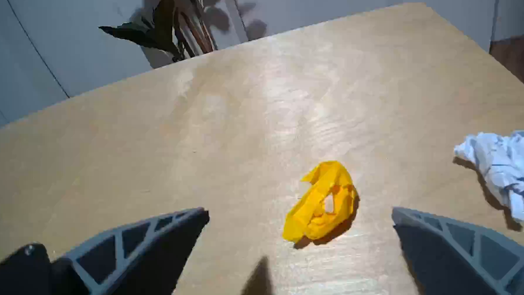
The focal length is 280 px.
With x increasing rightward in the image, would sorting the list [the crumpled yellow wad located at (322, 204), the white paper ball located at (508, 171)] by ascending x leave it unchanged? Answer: Yes.
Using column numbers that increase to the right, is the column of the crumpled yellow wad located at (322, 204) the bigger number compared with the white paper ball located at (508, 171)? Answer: No.
